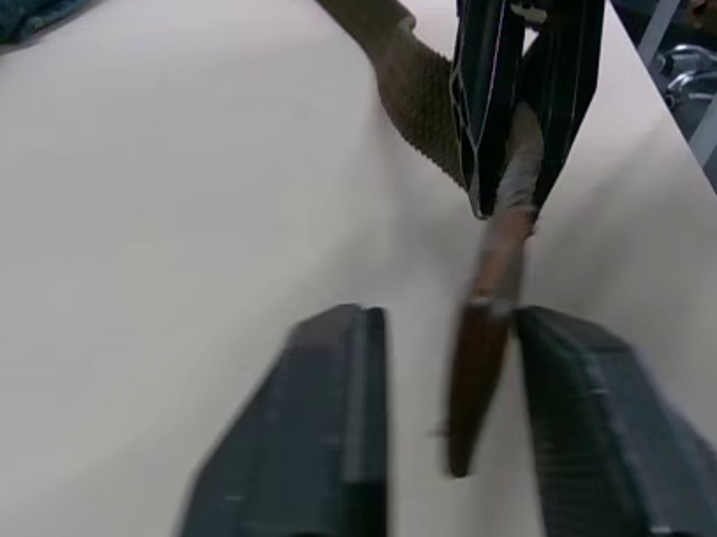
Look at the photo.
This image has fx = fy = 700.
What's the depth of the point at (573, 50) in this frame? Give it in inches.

I'd estimate 7.0in.

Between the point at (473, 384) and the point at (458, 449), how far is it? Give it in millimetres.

About 10mm.

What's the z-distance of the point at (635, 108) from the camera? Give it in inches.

Its depth is about 14.1in.

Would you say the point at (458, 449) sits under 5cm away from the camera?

No.

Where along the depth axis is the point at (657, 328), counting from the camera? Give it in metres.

0.223m from the camera.

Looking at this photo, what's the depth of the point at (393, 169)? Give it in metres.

The camera is 0.275m from the point at (393, 169).

